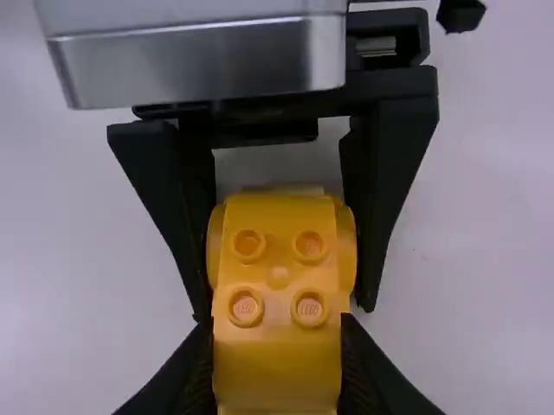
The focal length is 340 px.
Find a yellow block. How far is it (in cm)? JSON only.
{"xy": [281, 246], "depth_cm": 9.3}
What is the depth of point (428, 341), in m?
0.134
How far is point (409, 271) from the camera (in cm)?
14.7
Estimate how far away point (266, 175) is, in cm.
17.2
